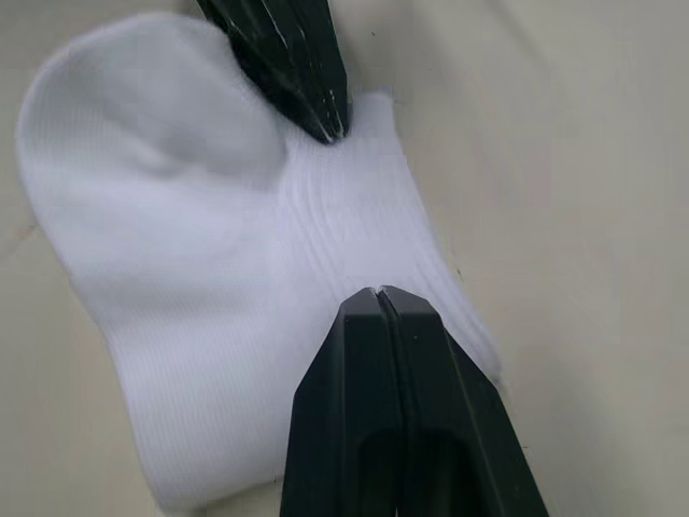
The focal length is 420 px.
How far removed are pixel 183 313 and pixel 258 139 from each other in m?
0.05

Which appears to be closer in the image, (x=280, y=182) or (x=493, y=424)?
(x=493, y=424)

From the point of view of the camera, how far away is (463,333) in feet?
0.34

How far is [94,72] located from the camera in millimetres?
98

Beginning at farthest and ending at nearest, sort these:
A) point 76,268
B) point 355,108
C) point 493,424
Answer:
point 355,108
point 76,268
point 493,424

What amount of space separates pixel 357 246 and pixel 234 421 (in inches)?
2.00

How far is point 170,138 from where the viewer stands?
0.11m

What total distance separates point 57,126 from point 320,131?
0.213 feet

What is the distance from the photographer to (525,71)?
5.96 inches

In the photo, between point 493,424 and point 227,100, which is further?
point 227,100

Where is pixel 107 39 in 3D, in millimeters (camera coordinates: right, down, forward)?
(-56, -52, 99)

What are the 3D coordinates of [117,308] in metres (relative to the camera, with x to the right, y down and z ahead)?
(-0.052, 0.012, 0.096)

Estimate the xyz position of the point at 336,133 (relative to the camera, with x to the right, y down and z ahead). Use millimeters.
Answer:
(-2, -36, 123)

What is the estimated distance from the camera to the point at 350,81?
14.5 cm

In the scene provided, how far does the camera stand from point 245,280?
0.337 ft

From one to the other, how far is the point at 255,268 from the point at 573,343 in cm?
8.5

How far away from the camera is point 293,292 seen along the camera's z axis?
10.3 centimetres

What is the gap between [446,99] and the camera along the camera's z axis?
0.14 meters

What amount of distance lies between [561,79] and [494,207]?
0.212 feet

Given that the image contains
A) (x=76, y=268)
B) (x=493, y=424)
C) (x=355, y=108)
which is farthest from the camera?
(x=355, y=108)

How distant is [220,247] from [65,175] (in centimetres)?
4.0

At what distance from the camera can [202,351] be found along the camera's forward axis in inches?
3.73
